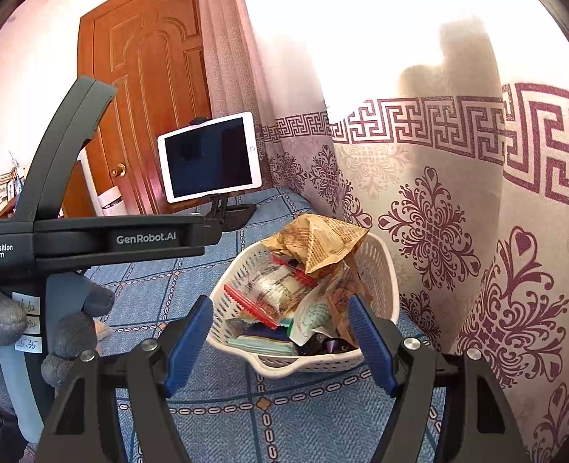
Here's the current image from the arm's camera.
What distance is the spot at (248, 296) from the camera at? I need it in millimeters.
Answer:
~183 mm.
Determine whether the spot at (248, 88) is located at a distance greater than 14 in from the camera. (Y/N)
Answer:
Y.
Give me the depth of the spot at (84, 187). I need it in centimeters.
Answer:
~87.9 cm.
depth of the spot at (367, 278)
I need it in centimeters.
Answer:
~24.3 cm.
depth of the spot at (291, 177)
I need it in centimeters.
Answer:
~60.5 cm.
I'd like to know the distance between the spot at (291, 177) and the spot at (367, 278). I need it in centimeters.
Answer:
~41.8 cm.
